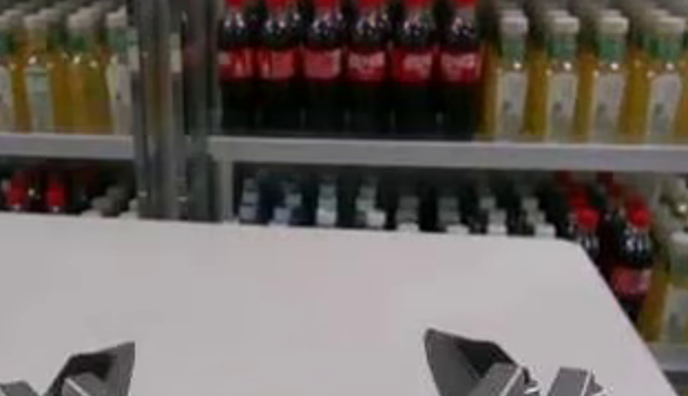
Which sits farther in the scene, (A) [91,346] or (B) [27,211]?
(B) [27,211]

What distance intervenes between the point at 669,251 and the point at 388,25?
56.9 cm

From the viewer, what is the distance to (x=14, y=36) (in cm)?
117.9

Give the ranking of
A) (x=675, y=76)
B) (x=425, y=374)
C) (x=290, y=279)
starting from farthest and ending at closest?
(x=675, y=76) > (x=290, y=279) > (x=425, y=374)

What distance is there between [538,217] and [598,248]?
10.4 centimetres

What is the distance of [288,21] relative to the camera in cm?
114.6

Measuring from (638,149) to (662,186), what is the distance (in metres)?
0.289

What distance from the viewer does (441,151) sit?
115.8cm

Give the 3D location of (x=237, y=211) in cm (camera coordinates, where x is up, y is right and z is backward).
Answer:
(-2.5, -20.1, -136.4)

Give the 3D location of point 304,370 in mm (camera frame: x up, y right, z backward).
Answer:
(-110, -26, -467)

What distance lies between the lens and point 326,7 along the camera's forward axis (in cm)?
114.2

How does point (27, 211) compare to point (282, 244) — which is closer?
point (282, 244)

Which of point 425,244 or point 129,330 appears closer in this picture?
point 129,330

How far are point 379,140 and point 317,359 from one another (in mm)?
713

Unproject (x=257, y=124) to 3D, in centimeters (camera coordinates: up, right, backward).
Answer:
(12.0, -14.4, -120.3)

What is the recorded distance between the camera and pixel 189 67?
1142mm

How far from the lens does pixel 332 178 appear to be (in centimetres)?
138.3

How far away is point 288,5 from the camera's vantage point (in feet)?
3.758

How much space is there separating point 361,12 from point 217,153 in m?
0.316

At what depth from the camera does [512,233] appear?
49.58 inches

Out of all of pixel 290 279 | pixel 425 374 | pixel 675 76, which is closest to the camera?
pixel 425 374

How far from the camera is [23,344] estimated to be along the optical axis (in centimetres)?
47.8

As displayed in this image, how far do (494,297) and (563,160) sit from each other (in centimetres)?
64.0
